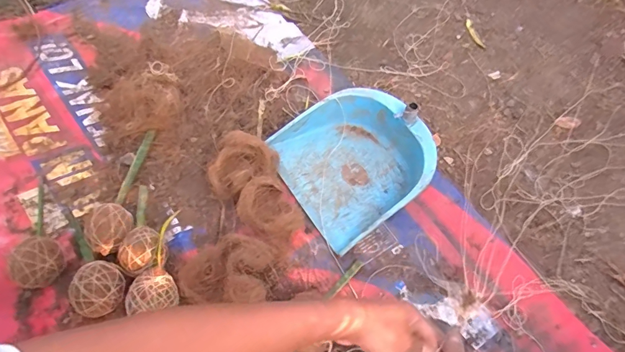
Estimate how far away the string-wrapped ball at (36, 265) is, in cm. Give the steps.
Endpoints: (6, 262), (66, 262)
True span ≈ 8.7 cm
Apparent span = 66 - 6 = 60 px
Focal length ≈ 410 px
Depth = focal length * true span / apparent span = 410 * 8.7 / 60 = 59.4 cm
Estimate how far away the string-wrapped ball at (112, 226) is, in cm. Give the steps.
Endpoints: (121, 205), (91, 247)
True span ≈ 8.1 cm
Apparent span = sqrt((121 - 91)^2 + (247 - 205)^2) = 52 px
Depth = focal length * true span / apparent span = 410 * 8.1 / 52 = 63.9 cm
